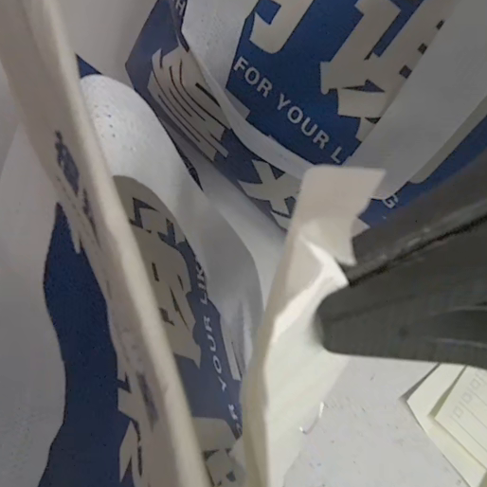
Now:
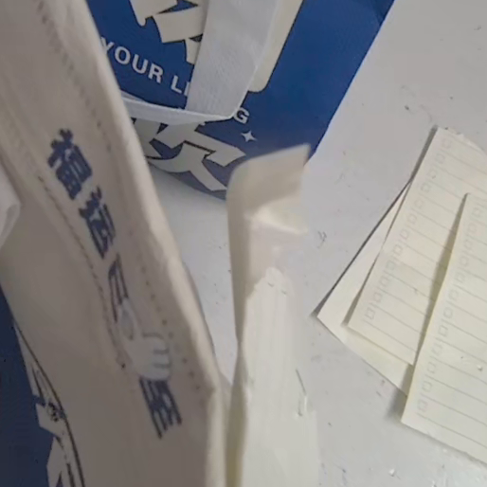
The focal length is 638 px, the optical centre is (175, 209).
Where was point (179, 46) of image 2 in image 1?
[353, 122]
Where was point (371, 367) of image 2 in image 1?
[451, 464]
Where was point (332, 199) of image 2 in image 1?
hidden
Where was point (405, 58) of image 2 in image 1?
out of view
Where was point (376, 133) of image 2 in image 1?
out of view
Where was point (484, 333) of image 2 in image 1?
out of view
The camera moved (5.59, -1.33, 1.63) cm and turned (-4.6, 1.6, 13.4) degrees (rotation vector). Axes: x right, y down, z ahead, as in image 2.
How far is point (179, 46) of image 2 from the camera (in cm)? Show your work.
Same point in image 1: (353, 122)
Lens distortion: small, but non-square pixels can throw off triangulation
Depth ≈ 24.2 cm
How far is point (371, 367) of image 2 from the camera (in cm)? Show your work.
Same point in image 1: (451, 464)
Lens distortion: small, but non-square pixels can throw off triangulation
Depth ≈ 33.8 cm
